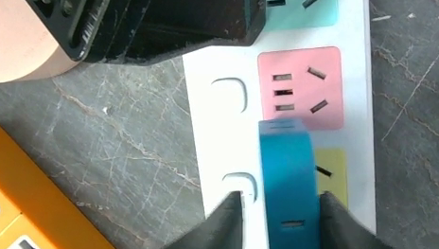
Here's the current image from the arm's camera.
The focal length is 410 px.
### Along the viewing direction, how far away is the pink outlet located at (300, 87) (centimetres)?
Roughly 16.7 cm from the viewpoint.

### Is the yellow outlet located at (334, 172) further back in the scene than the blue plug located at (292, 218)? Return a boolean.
true

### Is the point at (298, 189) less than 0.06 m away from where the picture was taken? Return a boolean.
false

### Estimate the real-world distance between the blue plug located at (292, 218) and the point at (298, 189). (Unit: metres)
Straight line: 0.009 m.

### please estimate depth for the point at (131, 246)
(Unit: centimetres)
Looks like 24.2 cm.

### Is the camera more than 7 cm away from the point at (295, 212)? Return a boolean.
true

